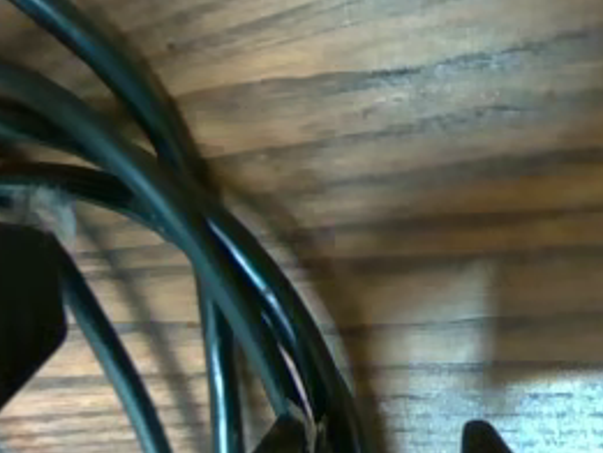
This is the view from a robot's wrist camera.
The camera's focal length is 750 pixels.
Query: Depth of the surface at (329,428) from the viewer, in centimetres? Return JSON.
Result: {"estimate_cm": 10.8}
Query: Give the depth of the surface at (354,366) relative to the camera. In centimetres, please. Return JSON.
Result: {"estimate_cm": 11.3}
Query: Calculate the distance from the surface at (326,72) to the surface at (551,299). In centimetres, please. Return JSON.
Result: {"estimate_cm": 4.2}
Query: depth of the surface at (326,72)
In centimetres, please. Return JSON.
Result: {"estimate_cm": 9.8}
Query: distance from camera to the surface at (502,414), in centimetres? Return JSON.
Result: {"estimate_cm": 10.7}
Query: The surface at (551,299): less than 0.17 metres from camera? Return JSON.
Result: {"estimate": true}
